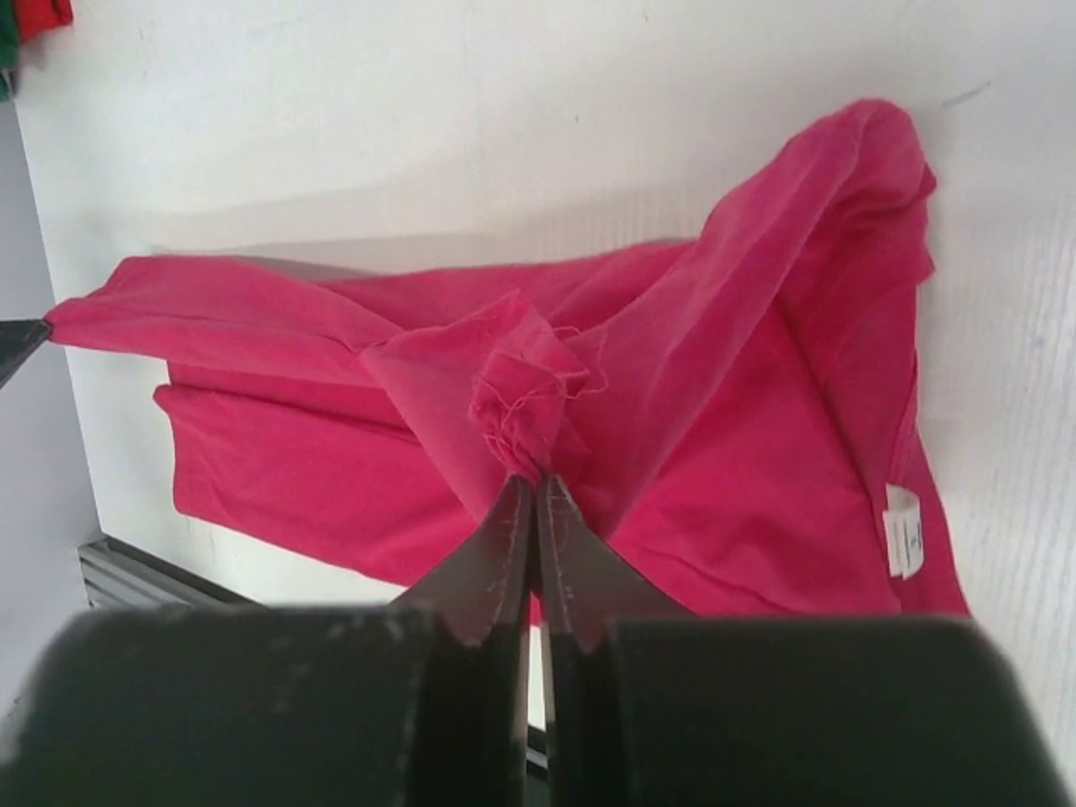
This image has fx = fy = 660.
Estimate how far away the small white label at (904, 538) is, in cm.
24.2
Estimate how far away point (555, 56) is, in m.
0.315
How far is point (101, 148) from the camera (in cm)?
57.3
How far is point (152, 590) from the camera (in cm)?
70.0
